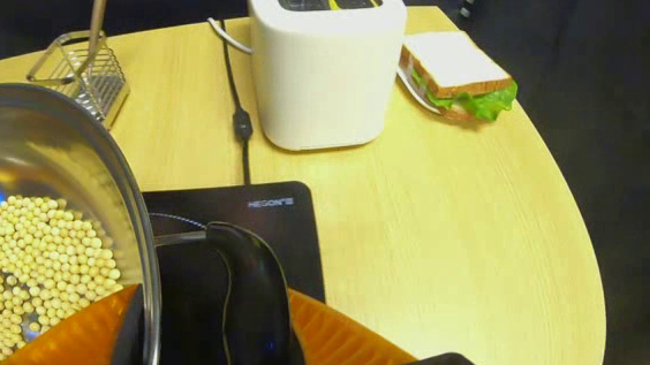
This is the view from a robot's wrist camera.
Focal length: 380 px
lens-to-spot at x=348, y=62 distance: 28.3 cm
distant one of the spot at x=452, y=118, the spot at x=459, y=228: the spot at x=452, y=118
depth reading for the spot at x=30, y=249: 16.0 cm
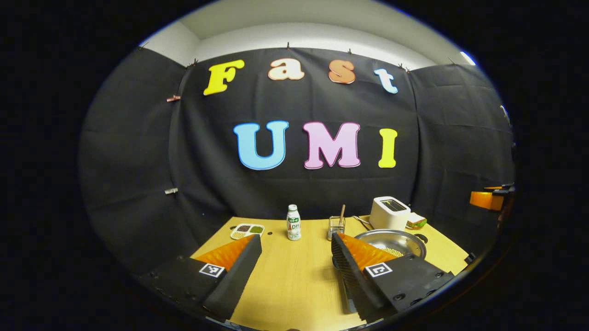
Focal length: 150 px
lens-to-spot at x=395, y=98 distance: 80.0 cm
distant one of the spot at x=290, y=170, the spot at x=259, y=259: the spot at x=290, y=170
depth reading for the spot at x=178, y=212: 74.6 cm
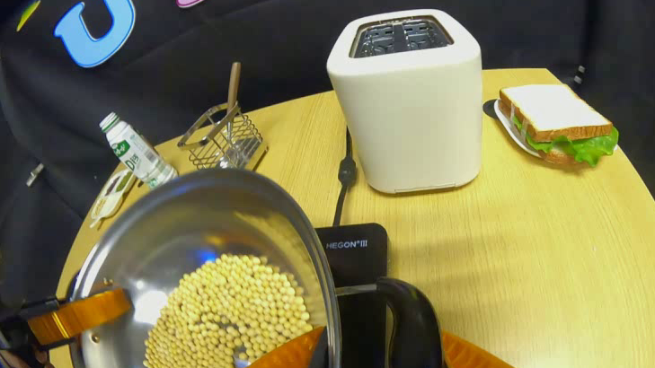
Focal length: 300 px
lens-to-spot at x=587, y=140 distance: 21.0 cm
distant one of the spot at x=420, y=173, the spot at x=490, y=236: the spot at x=420, y=173
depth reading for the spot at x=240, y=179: 19.2 cm
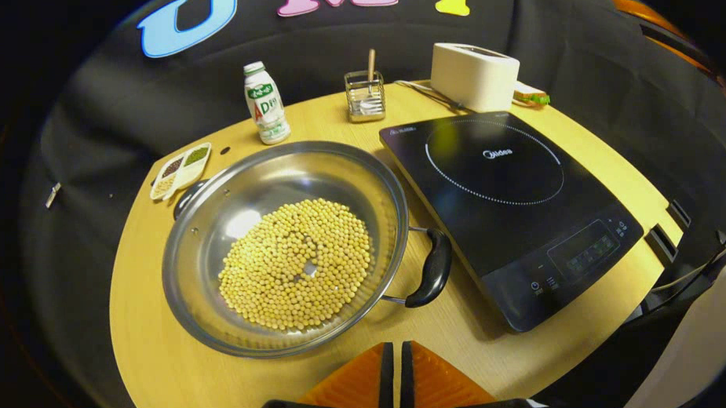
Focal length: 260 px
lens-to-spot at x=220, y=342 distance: 15.9 cm
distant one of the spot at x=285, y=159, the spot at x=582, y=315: the spot at x=285, y=159
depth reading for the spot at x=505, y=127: 34.8 cm
